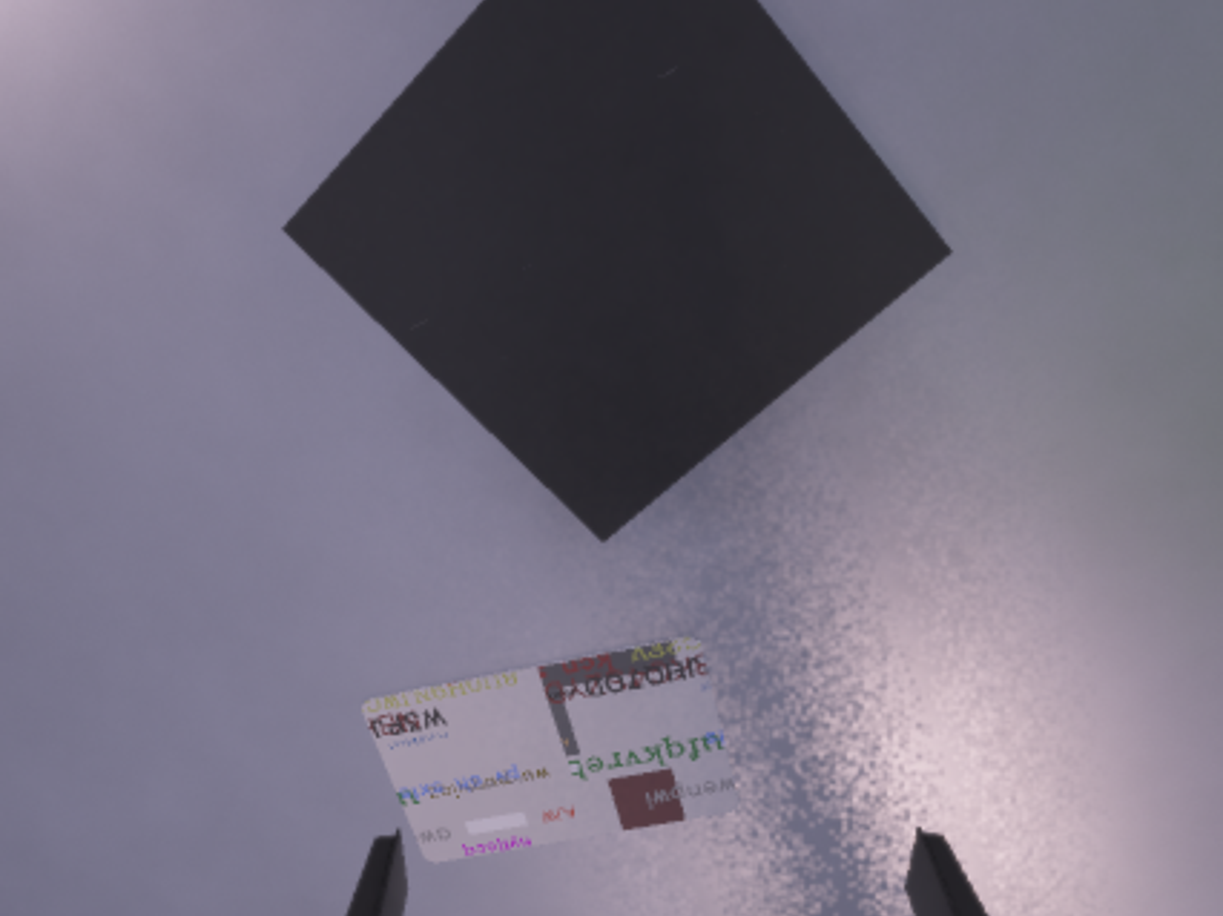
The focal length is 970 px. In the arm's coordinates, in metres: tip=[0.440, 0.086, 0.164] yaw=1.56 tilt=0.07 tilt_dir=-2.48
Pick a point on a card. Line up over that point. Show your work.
Card: pixel (555, 750)
Spot straight below the gripper: (649, 605)
Gap right in the image ≈ -0.023 m
Gap up in the image ≈ -0.042 m
Image right, in the arm's axes = (cos(yaw), sin(yaw)) = (cos(1.56), sin(1.56)) = (0.011, 1.000)
Image up, in the arm's axes = (-sin(yaw), cos(yaw)) = (-1.000, 0.011)
Move = gap right × image right + gap up × image up = -0.023 × (0.011, 1.000) + (-0.042) × (-1.000, 0.011) = (0.042, -0.023) m
Goal = tip + move = (0.440, 0.086) + (0.042, -0.023) = (0.482, 0.063) m
Length of the move = √(0.042² + (-0.023)²) = 0.048 m
Lined up before moving (within 0.02 m)? 0.048 ≥ 0.02, so no
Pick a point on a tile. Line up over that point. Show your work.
Tile: pixel (615, 228)
Spot straight below the gripper: (649, 605)
Gap right in the image ≈ -0.009 m
Gap up in the image ≈ 0.086 m
Image right, in the arm's axes = (cos(yaw), sin(yaw)) = (cos(1.56), sin(1.56)) = (0.011, 1.000)
Image up, in the arm's axes = (-sin(yaw), cos(yaw)) = (-1.000, 0.011)
Move = gap right × image right + gap up × image up = -0.009 × (0.011, 1.000) + 0.086 × (-1.000, 0.011) = (-0.086, -0.008) m
Goal = tip + move = (0.440, 0.086) + (-0.086, -0.008) = (0.354, 0.078) m
Length of the move = √((-0.086)² + (-0.008)²) = 0.086 m
Lined up before moving (within 0.02 m)? 0.086 ≥ 0.02, so no
